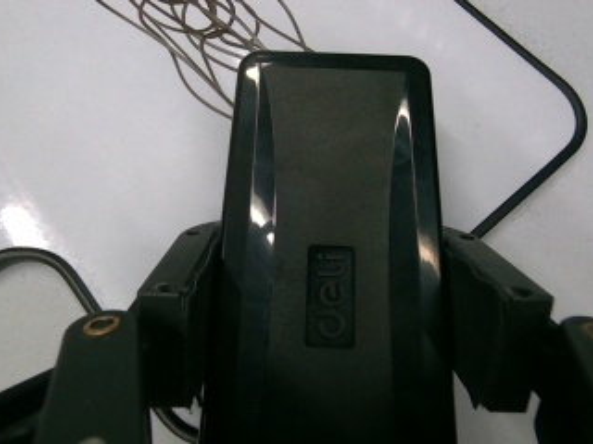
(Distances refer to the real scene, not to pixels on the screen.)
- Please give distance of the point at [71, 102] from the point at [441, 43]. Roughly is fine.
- 5 inches
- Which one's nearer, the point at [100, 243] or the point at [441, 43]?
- The point at [100, 243]
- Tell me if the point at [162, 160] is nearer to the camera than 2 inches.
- No
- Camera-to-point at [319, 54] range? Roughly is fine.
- 4 inches
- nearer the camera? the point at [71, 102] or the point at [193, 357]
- The point at [193, 357]
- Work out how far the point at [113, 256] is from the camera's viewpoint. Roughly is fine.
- 5 inches
